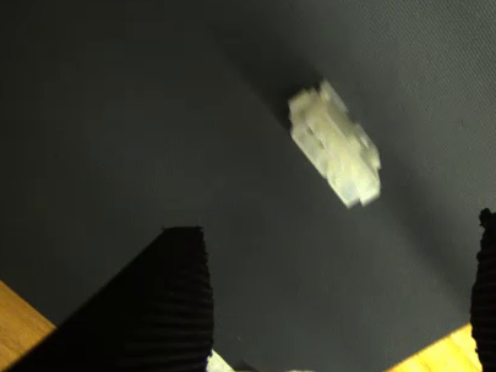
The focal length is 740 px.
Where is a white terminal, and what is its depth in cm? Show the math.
Location: (333, 141)
Edges: (299, 94), (374, 197)
Apparent span = √((374 − 299)² + (197 − 94)²) = 127 px
Actual span ≈ 3.3 cm
Depth = focal length × actual span ÷ apparent span = 740 × 3.3 ÷ 127 = 19.2 cm
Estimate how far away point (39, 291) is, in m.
0.208
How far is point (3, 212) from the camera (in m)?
0.197
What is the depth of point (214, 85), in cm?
18.7
